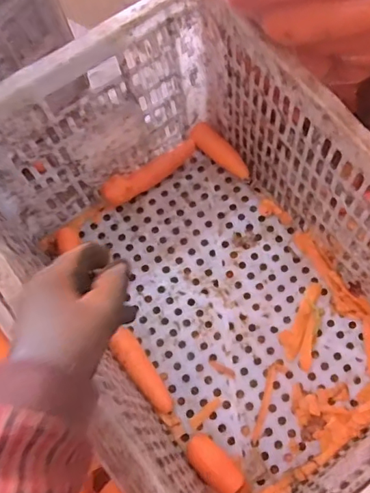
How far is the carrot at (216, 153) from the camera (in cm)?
75.2
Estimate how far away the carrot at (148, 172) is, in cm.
73.8
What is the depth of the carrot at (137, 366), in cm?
66.4
